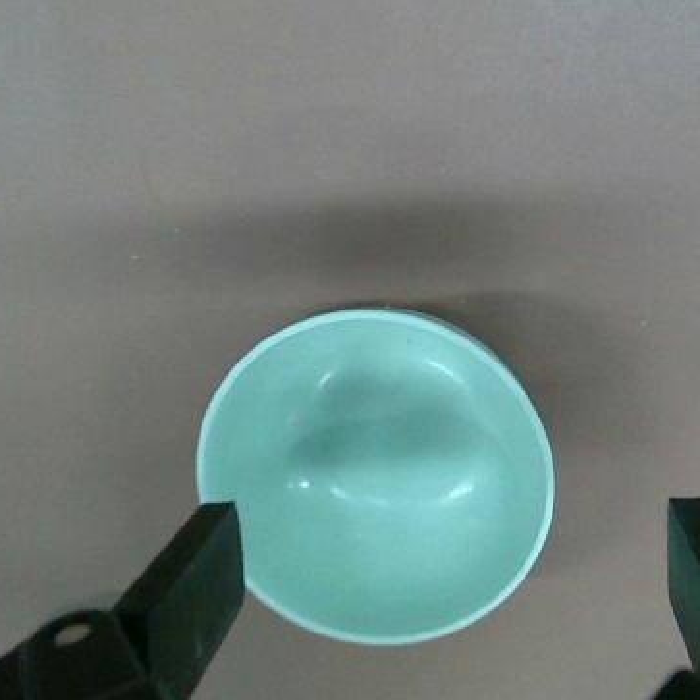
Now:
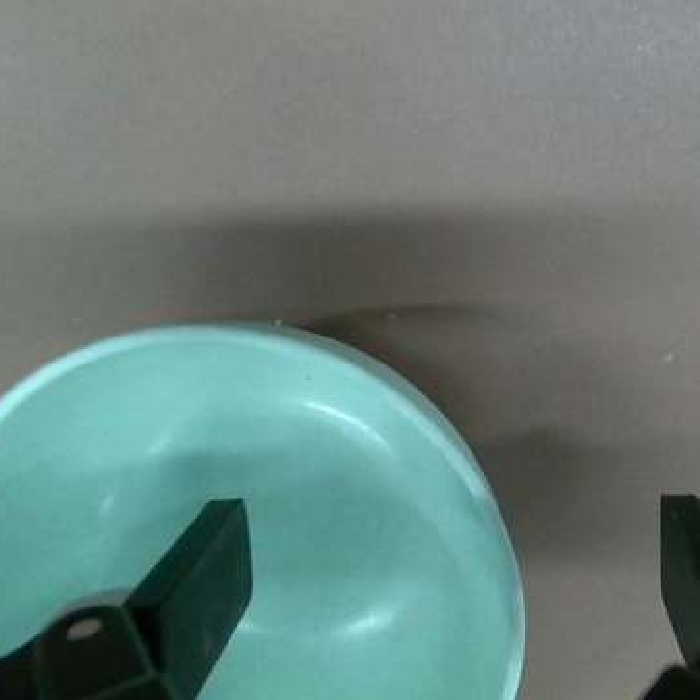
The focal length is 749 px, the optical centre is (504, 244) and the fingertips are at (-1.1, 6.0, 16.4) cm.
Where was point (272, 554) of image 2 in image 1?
[389, 457]
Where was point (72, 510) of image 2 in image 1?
[269, 427]
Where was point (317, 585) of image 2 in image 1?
[417, 475]
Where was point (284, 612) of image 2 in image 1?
[396, 492]
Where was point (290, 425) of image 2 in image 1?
[401, 371]
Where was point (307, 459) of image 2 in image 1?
[412, 394]
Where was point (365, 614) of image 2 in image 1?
[448, 494]
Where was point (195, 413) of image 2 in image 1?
[342, 364]
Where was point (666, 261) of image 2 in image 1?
[640, 247]
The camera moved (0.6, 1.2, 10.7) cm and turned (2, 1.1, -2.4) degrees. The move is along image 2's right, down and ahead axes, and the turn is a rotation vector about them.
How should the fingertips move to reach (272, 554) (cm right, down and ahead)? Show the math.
Same point in image 1: (389, 457)
Lens distortion: small
With the camera's turn undone = (389, 457) rotated by (-2, -1.1, 2.4) degrees = (363, 481)
Shift in x = 363 - 272 = 91 px
Pixels from centre = 363 - 504 = -141 px
Depth = (focal length * move right - pixels from centre * move ahead) / shift = (749 * 0.6 - (-141) * 10.7) / 91 = (449.4 - (-1508.7)) / 91 = 1958.1 / 91 = 21.5 cm
Right of the camera = (x - centre x) * depth / focal length = (272 - 504) * 21.5 / 749 = -6.7 cm
Down from the camera = (y - centre y) * depth / focal length = (554 - 244) * 21.5 / 749 = 8.9 cm
From the fingertips = (right, down, depth) - fingertips = (-6.7, 8.9, 21.5) - (-1.1, 6.0, 16.4) = (-5.6, 2.9, 5.1) cm
Between the fingers? no
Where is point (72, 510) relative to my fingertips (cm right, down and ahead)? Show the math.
Same point in image 1: (269, 427)
Lens distortion: small
With the camera's turn undone = (269, 427) rotated by (-2, -1.1, 2.4) degrees = (243, 446)
Shift in x = 243 - 72 = 171 px
Pixels from centre = 243 - 504 = -261 px
Depth = (focal length * move right - pixels from centre * move ahead) / shift = (749 * 0.6 - (-261) * 10.7) / 171 = (449.4 - (-2792.7)) / 171 = 3242.1 / 171 = 19.0 cm
Right of the camera = (x - centre x) * depth / focal length = (72 - 504) * 19.0 / 749 = -11.0 cm
Down from the camera = (y - centre y) * depth / focal length = (510 - 244) * 19.0 / 749 = 6.7 cm
From the fingertips = (right, down, depth) - fingertips = (-11.0, 6.7, 19.0) - (-1.1, 6.0, 16.4) = (-9.9, 0.7, 2.6) cm
Between the fingers? no
